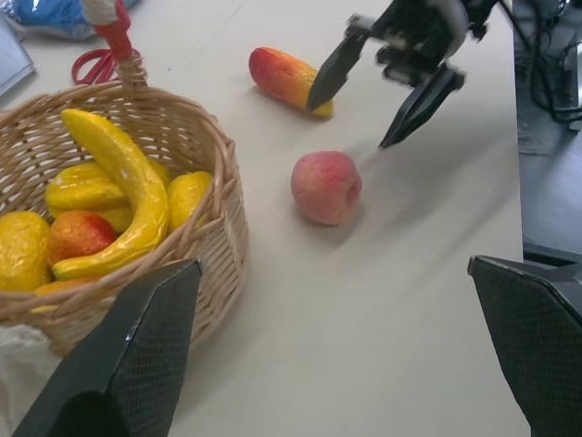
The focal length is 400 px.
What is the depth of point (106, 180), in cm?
28.6
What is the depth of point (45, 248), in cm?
26.7
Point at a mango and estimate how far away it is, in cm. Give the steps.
Location: (288, 78)
Edge pixels: (283, 102), (302, 60)
Apparent size = sqrt((302 - 283)^2 + (102 - 60)^2) = 46 px
Real size ≈ 4.7 cm
Depth = focal length * real size / apparent size = 400 * 4.7 / 46 = 40.9 cm
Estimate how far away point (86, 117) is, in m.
0.279
